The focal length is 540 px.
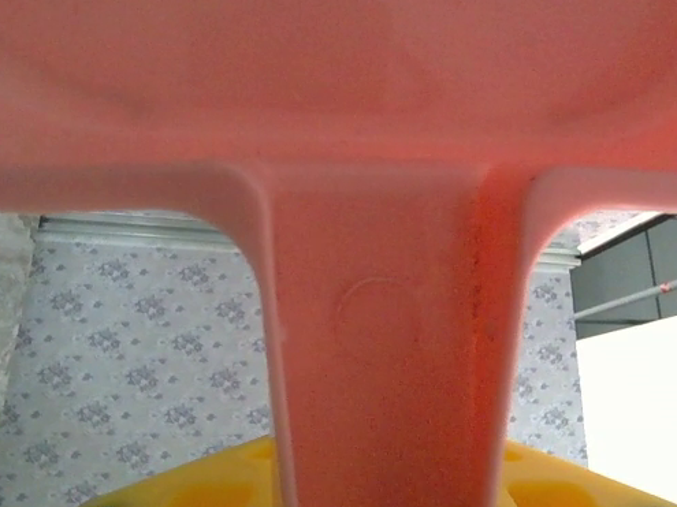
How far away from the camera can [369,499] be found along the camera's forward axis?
2.42 inches

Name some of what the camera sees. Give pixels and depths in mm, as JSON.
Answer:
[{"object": "pink dustpan", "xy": [379, 131], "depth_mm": 79}]

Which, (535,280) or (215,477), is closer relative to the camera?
(215,477)

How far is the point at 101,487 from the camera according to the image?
2.672 feet

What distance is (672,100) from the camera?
0.075m

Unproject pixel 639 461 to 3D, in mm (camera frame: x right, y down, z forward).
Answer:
(853, 590, 1456)

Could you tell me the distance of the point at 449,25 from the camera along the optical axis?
0.077 metres

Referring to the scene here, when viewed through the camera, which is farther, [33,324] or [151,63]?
[33,324]

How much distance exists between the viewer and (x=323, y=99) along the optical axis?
0.265 feet

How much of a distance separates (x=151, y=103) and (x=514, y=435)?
965mm

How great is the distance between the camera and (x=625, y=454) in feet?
4.873

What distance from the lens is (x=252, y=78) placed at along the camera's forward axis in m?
0.080

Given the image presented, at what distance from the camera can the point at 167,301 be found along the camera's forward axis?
909 mm

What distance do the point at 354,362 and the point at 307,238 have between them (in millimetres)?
14

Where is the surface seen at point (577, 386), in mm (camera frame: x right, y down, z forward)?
(438, 243, 953)

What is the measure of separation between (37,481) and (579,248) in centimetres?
102.7

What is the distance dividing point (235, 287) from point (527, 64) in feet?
2.879

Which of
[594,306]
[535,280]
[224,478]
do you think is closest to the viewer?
[224,478]
